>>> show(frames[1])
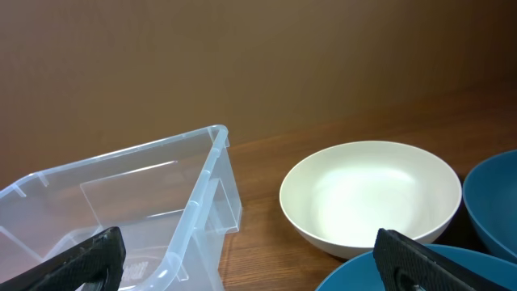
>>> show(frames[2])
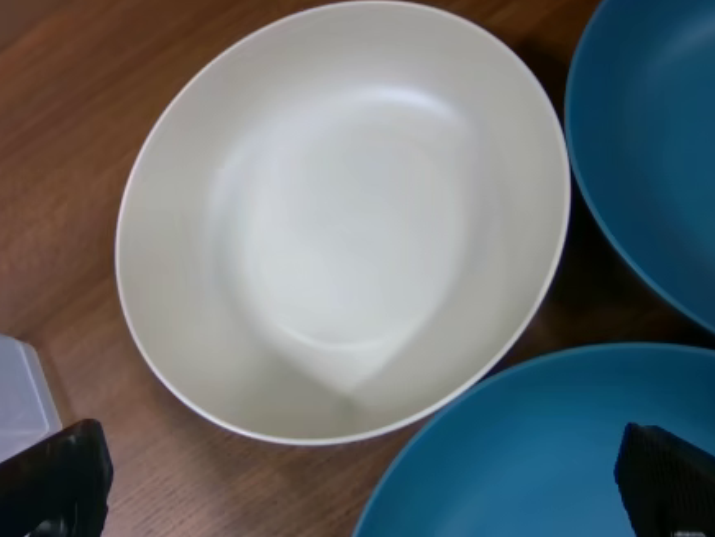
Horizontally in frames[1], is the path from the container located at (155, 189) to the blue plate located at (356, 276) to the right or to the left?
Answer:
Right.
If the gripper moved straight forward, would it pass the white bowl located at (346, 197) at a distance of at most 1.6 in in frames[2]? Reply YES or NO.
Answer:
YES.
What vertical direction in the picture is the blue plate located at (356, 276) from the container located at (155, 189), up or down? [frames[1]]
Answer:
Down.
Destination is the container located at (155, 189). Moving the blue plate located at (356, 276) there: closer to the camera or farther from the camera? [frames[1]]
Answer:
Farther.
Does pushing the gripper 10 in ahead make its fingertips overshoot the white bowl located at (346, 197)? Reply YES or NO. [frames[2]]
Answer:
YES.
